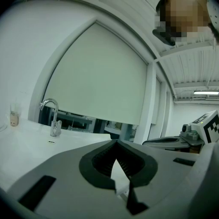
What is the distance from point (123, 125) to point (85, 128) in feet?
3.00

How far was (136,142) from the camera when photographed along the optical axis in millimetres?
1189

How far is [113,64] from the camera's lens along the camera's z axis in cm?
85.5

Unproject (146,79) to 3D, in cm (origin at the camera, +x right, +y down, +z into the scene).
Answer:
(88.0, -72.5, 130.4)

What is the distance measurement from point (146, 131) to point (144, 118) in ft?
0.93

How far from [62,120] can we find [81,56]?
3.570 feet

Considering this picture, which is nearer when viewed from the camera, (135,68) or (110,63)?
(110,63)

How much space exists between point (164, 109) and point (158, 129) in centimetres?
68.6

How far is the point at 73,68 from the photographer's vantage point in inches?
24.10

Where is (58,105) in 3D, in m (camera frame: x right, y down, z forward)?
(-0.522, -0.041, 0.580)

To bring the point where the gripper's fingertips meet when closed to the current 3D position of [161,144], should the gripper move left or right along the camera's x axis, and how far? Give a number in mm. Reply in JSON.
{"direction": "right", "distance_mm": 94}

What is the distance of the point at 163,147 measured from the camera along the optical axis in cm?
9.9

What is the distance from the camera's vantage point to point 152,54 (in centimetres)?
115.8

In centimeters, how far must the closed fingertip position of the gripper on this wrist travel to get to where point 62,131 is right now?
53.8

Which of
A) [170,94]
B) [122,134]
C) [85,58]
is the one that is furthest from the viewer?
[170,94]

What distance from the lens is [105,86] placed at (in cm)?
82.2

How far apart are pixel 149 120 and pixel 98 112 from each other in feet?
3.39

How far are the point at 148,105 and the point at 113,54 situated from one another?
3.715 feet

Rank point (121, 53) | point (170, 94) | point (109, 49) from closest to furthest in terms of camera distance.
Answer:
point (109, 49)
point (121, 53)
point (170, 94)

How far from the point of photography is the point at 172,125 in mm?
2606

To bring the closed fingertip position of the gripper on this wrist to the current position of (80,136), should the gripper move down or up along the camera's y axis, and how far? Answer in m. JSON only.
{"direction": "down", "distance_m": 0.174}

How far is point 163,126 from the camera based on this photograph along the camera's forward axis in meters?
2.08

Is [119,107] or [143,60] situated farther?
[143,60]

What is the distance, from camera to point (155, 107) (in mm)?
1639

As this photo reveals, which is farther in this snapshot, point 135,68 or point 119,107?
point 135,68

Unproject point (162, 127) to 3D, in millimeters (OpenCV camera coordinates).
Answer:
(2186, 749, 2117)

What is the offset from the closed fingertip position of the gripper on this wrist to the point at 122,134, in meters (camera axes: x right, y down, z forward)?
(0.311, 0.584, 1.468)
